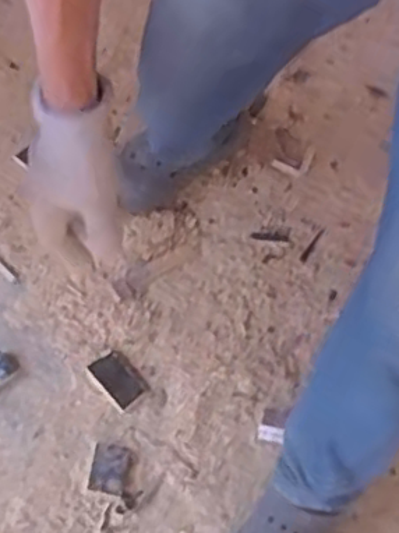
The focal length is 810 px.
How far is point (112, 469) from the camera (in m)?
1.094
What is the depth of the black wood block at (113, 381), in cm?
116.0
